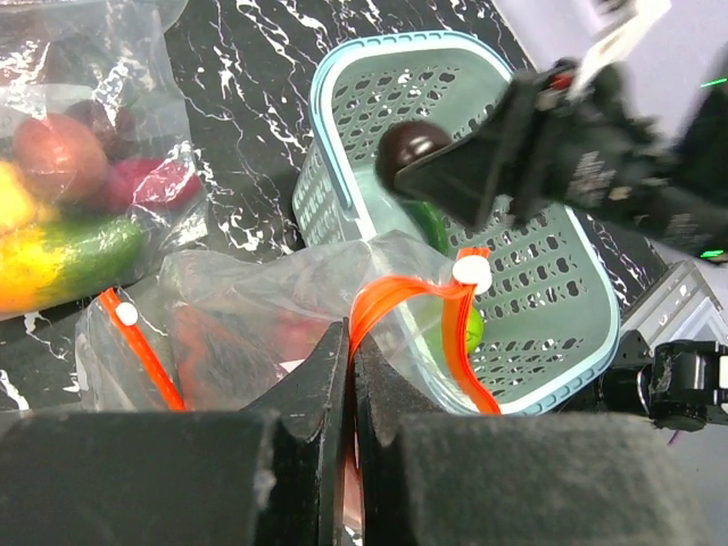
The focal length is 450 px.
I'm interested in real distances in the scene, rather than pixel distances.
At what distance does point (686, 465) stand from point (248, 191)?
657 millimetres

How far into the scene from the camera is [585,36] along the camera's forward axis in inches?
25.43

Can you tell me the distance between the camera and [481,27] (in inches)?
25.59

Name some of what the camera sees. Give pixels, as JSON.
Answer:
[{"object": "zip-top bag", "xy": [262, 296]}]

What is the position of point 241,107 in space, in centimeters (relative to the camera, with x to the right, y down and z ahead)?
(-12.1, -17.8, 47.0)

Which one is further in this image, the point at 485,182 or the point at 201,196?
the point at 201,196

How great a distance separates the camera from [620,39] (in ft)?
0.743

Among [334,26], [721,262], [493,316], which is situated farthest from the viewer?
[334,26]

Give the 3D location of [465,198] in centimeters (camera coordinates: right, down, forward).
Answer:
(7.2, -5.1, 29.4)

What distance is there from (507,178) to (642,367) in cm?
37.0

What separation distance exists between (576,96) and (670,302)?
55.8cm

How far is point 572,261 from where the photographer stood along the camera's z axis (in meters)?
0.390

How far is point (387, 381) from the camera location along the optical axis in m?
0.093

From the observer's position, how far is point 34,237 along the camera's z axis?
310mm

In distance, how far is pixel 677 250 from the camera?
9.59 inches

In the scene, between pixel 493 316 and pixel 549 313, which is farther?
pixel 493 316

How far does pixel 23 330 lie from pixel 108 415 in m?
0.399

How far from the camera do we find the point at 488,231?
46.6 cm
